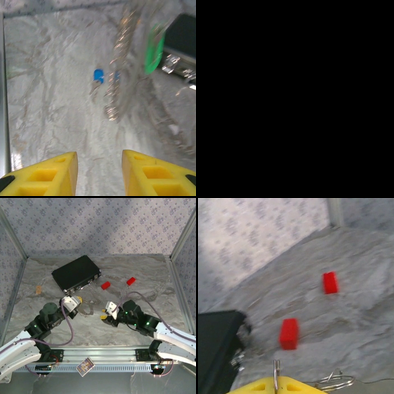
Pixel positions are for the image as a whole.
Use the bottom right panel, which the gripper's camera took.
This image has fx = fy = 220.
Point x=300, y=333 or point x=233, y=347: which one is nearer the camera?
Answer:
point x=233, y=347
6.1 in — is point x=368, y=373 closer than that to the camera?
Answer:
no
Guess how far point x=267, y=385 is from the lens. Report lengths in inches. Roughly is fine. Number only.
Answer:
3
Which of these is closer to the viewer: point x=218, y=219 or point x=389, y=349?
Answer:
point x=389, y=349
